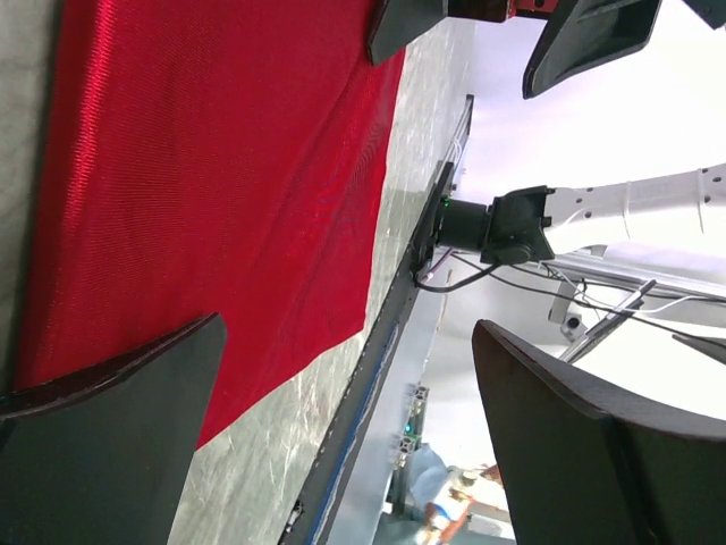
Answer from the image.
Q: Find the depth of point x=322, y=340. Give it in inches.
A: 10.3 inches.
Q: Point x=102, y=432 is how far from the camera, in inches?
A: 3.3 inches.
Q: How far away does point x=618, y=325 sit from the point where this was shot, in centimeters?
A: 83.9 centimeters.
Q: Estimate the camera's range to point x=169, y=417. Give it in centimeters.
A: 11.2 centimeters.
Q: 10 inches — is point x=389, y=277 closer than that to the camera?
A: No.
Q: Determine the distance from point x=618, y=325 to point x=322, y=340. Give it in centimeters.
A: 77.4 centimeters.
